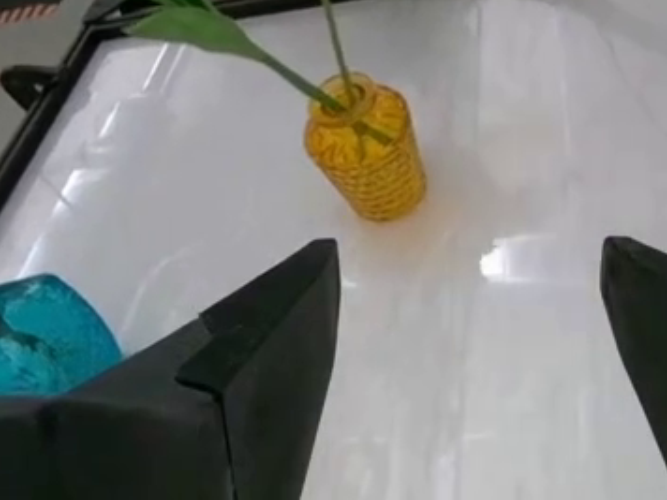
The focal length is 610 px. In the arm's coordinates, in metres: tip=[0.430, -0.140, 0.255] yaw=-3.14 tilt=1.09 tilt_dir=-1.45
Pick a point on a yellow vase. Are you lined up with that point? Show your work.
Yellow vase: at (366, 154)
Going straight down, the gripper lands: below the picture
Gap right in the picture ≈ -0.080 m
Gap up in the picture ≈ 0.203 m
Picture right, in the arm's axes = (cos(yaw), sin(yaw)) = (cos(-3.14), sin(-3.14)) = (-1.000, -0.002)
Picture up, in the arm's axes = (-sin(yaw), cos(yaw)) = (0.002, -1.000)
Move = gap right × picture right + gap up × picture up = -0.080 × (-1.000, -0.002) + 0.203 × (0.002, -1.000) = (0.080, -0.203) m
Goal = tip + move = (0.430, -0.140) + (0.080, -0.203) = (0.510, -0.343) m
Length of the move = √(0.080² + (-0.203)²) = 0.218 m
Lined up (within 0.02 m)? 0.218 ≥ 0.02, so no
